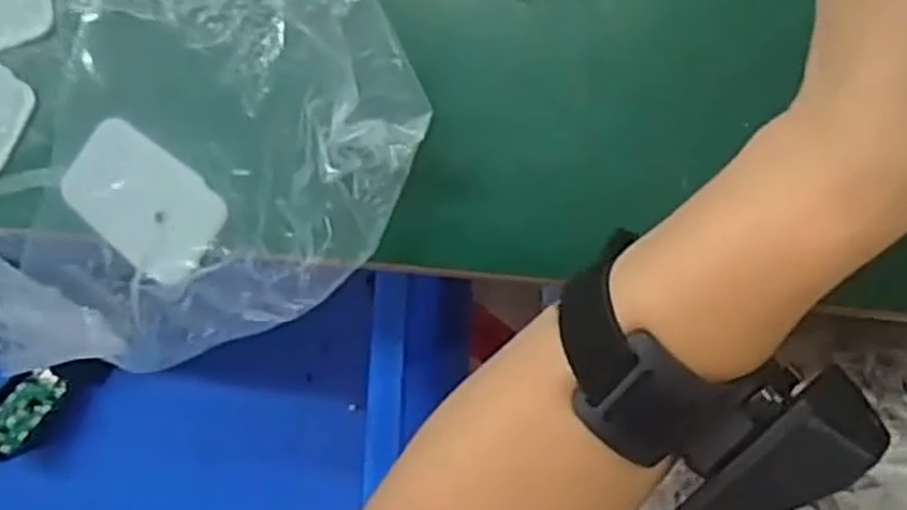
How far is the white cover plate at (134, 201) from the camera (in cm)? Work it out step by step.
Edge pixels: (76, 155), (208, 251)
Actual size ≈ 6.5 cm
Size in pixels = √((208 - 76)² + (251 - 155)²) = 163 px
Focal length ≈ 830 px
Depth = focal length · actual size / size in pixels = 830 · 6.5 / 163 = 33.1 cm
